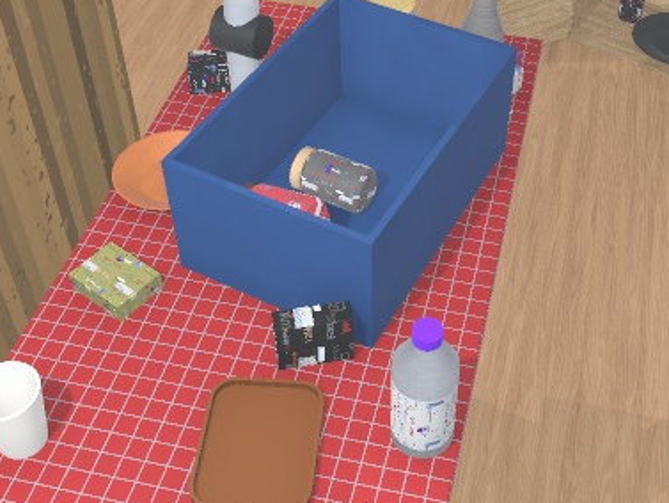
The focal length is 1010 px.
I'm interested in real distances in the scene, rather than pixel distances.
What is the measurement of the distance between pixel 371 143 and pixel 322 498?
52.7 centimetres

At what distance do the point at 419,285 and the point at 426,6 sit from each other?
1.826 metres

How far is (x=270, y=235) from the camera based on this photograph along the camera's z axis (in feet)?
3.604

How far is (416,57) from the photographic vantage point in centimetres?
132.4

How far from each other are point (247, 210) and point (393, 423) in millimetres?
270

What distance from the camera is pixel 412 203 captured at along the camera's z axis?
1089 mm

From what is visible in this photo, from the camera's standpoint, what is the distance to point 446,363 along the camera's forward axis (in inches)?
37.89

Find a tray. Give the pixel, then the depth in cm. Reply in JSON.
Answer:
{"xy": [258, 448], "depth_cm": 106.1}

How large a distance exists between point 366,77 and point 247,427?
1.787 feet

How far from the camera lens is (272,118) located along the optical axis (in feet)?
4.212

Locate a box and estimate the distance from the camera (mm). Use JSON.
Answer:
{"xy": [313, 335], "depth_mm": 1093}

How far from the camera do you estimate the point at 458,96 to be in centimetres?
133.1

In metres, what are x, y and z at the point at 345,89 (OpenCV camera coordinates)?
(0.015, -0.230, 1.434)

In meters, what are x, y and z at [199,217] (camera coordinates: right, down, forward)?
(-0.150, -0.038, 1.147)

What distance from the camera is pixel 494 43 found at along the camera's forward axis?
1.244 metres

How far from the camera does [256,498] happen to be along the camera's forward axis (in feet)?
3.358

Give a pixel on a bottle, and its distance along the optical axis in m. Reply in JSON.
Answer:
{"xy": [425, 391], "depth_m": 0.963}
